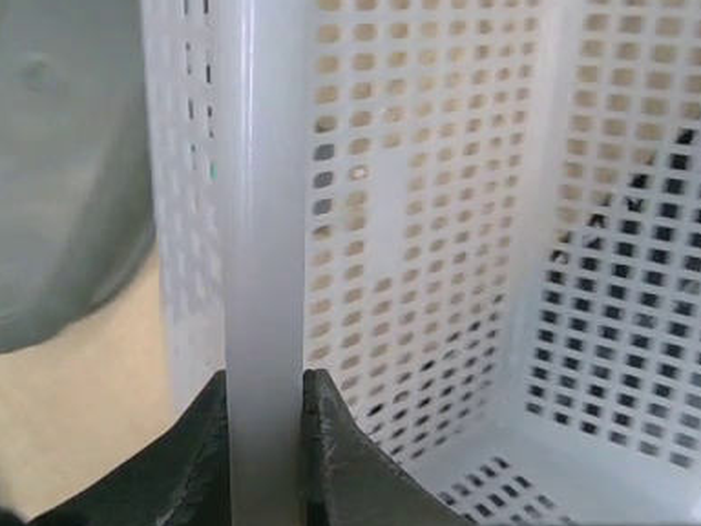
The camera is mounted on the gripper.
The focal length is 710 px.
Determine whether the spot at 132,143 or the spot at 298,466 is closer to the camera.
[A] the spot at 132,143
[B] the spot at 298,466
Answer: B
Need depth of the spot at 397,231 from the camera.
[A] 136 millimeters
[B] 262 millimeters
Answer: B
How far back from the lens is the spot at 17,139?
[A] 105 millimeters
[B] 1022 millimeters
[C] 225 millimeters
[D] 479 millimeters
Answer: C
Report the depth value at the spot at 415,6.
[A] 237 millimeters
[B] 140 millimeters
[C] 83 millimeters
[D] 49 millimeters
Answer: A
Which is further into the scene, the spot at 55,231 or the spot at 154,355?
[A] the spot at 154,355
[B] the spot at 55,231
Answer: A
